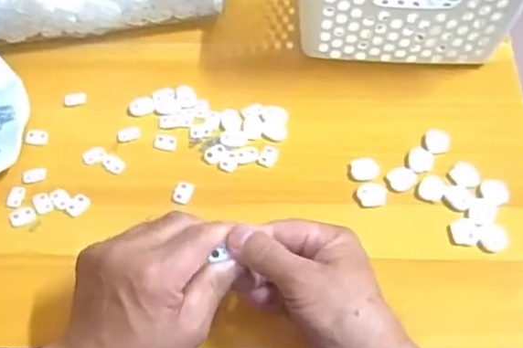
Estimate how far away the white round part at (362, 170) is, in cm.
49.9
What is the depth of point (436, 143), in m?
0.506
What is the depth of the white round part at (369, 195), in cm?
48.9
